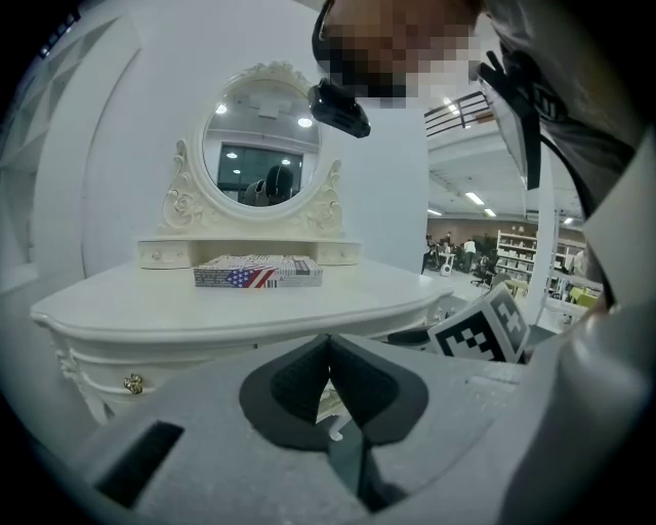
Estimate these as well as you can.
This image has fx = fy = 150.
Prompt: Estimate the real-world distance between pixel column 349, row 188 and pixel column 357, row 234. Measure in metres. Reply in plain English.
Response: Straight-line distance, pixel column 349, row 188 to pixel column 357, row 234: 0.209 metres.

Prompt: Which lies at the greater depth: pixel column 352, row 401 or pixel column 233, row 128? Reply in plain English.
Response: Between pixel column 352, row 401 and pixel column 233, row 128, the object deeper in the scene is pixel column 233, row 128.

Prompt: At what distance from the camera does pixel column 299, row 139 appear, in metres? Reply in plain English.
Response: Seen from the camera, pixel column 299, row 139 lies at a depth of 0.541 metres.

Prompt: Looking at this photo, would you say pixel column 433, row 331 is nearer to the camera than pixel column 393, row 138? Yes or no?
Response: Yes

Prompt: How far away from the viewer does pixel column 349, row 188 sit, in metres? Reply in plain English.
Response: The camera sees pixel column 349, row 188 at a depth of 0.637 metres.

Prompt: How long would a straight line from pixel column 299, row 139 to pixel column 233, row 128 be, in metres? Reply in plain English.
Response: A straight line from pixel column 299, row 139 to pixel column 233, row 128 would be 0.268 metres long.

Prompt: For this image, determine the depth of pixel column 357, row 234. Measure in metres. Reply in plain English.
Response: Pixel column 357, row 234 has a depth from the camera of 0.693 metres.

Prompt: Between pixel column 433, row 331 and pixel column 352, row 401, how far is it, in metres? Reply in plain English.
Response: Straight-line distance, pixel column 352, row 401 to pixel column 433, row 331: 0.103 metres.

